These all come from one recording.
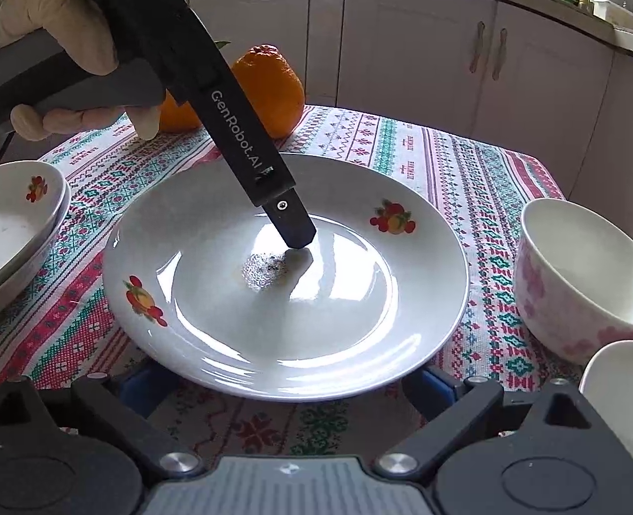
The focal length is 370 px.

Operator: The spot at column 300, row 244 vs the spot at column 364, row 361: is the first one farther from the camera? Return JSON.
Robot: {"value": true}
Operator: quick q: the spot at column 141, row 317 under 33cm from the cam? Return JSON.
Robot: {"value": true}
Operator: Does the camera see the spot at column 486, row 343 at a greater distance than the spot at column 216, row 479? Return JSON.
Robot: {"value": true}
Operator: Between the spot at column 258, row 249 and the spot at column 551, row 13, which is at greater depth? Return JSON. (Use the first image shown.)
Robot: {"value": "spot at column 551, row 13"}
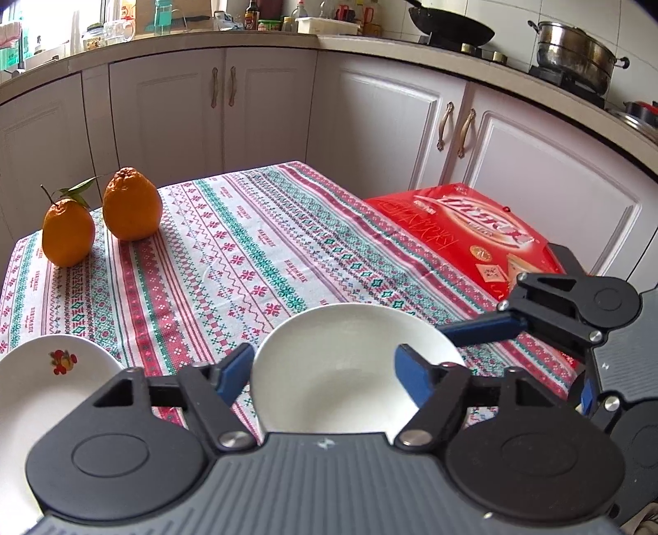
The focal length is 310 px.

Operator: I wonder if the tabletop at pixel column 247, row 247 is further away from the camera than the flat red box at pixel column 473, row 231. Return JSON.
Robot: {"value": false}
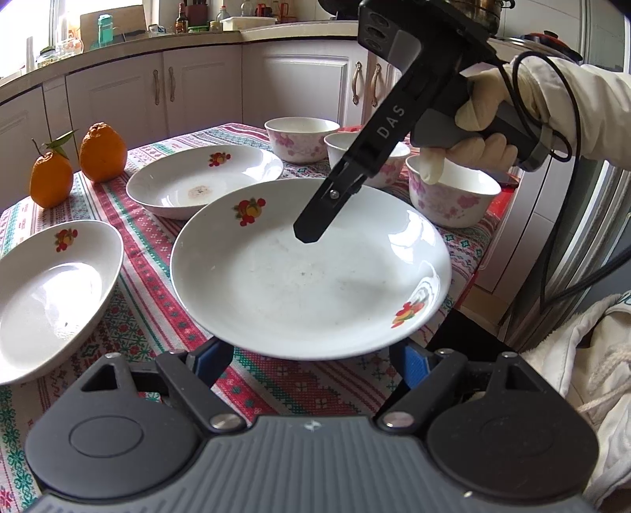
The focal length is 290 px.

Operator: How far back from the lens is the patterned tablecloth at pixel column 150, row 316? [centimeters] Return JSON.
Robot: {"value_cm": 18.2}
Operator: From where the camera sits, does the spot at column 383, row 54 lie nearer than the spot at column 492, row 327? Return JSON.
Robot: {"value": true}
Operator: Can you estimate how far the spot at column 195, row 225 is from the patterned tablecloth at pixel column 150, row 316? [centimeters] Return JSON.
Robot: {"value_cm": 7.2}
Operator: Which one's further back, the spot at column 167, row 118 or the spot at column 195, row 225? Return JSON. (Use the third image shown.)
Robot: {"value": "spot at column 167, row 118"}
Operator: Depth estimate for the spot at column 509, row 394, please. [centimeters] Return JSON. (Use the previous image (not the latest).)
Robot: {"value_cm": 7.4}
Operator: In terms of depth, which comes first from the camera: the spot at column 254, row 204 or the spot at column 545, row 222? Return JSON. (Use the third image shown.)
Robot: {"value": "spot at column 254, row 204"}
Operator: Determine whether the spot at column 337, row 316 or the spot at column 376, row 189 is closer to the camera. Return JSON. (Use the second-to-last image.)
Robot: {"value": "spot at column 337, row 316"}
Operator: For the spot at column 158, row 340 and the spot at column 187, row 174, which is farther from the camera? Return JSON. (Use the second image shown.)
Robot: {"value": "spot at column 187, row 174"}
